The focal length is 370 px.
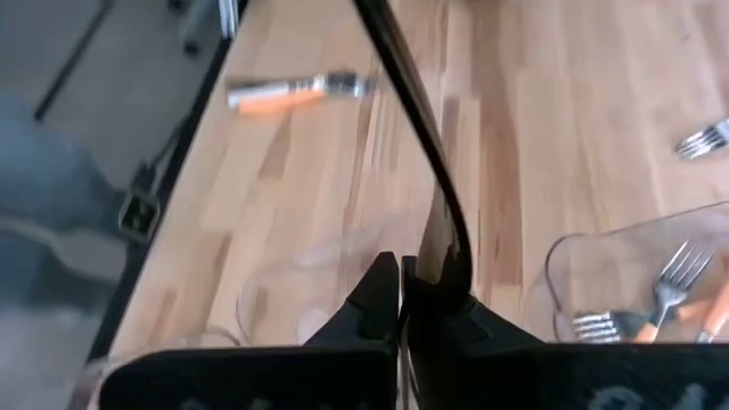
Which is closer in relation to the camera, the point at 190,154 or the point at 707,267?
the point at 707,267

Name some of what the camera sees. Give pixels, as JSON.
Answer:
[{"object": "dark utensil", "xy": [448, 191]}]

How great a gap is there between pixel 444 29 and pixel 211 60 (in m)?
0.365

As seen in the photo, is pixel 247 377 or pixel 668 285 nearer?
pixel 247 377

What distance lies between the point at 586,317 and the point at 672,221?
0.448 ft

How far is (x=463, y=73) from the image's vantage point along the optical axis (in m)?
0.474

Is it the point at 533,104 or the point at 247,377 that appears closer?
the point at 247,377

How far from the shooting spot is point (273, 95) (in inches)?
18.91

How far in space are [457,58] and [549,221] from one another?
0.808ft

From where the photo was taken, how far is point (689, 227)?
1.173 feet

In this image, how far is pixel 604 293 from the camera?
341 mm

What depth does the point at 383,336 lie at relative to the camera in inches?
2.39

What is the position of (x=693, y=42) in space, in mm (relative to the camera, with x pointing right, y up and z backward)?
(397, 200, -451)

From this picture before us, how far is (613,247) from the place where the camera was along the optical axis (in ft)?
1.174

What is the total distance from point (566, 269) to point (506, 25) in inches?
13.40

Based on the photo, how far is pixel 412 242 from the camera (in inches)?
15.13

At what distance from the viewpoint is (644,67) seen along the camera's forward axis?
0.445m

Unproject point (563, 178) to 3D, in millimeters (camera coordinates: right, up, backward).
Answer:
(207, 28, -396)
